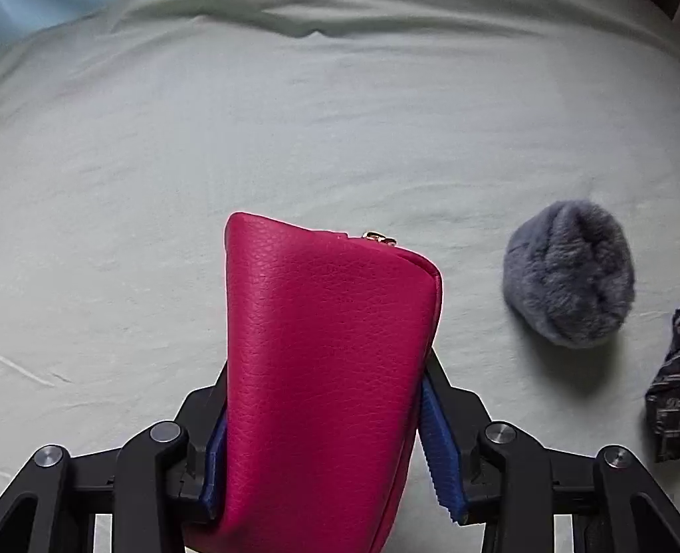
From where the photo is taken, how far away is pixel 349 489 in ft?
0.28

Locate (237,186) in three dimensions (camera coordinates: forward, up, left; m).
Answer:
(0.274, 0.062, 0.071)

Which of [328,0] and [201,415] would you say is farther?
[328,0]

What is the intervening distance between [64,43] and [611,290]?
1.985 ft

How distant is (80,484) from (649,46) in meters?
0.77

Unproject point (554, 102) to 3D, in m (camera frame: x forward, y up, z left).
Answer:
(0.339, 0.170, -0.215)

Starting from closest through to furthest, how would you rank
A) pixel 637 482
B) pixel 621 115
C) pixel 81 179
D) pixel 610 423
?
pixel 637 482
pixel 610 423
pixel 81 179
pixel 621 115

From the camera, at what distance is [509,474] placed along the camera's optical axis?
65 millimetres

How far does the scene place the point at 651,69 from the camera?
1.312ft

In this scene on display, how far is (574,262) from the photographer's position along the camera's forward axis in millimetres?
190

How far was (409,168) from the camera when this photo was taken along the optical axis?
0.946ft

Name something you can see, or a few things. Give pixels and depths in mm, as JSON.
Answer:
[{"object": "pink leather zip pouch", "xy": [326, 397], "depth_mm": 88}, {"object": "pale green bed sheet", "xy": [133, 177], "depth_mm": 274}]

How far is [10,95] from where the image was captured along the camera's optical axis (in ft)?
1.06

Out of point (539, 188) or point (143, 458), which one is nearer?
point (143, 458)

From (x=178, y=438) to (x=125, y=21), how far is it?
0.50 metres

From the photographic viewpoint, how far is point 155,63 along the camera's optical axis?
1.106ft

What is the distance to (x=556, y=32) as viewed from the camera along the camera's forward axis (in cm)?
40.2

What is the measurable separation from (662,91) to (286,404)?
60.0cm
